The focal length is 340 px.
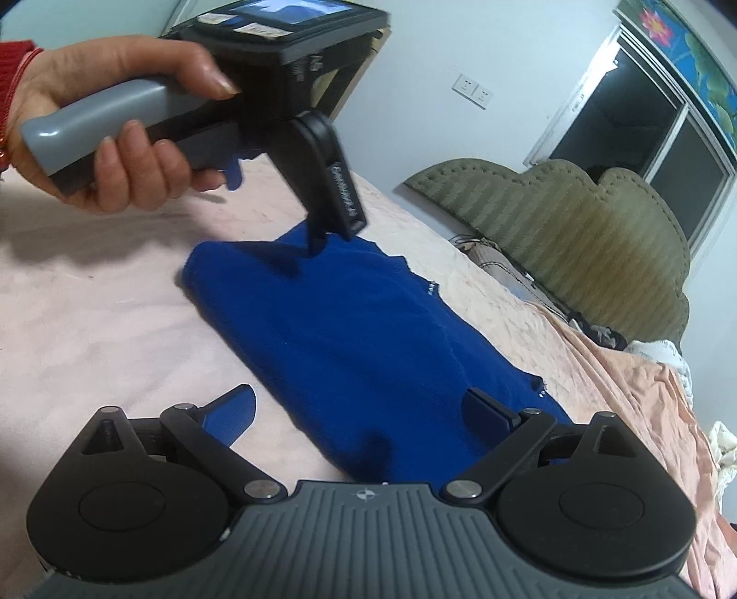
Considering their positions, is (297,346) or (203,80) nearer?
(203,80)

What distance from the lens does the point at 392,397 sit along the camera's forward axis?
211 millimetres

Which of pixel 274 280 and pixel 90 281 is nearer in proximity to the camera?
pixel 90 281

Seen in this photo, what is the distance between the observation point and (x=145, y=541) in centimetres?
3.6

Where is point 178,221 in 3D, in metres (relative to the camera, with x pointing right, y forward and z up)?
(-0.146, 0.234, 0.068)

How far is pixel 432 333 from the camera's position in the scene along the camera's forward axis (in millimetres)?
279

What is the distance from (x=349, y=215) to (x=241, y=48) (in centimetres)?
11.4

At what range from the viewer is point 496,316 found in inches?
20.07

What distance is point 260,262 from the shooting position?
8.94 inches

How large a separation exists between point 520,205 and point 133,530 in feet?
5.19

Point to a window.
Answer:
(644,124)

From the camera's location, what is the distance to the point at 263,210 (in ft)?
1.10

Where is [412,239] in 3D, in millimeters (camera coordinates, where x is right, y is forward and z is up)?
(81, 577, 118)

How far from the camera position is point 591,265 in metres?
1.38

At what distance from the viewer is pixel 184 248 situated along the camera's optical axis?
215 millimetres

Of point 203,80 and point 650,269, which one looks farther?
point 650,269

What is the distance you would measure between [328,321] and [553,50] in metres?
1.71

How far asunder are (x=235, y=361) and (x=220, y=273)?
60 mm
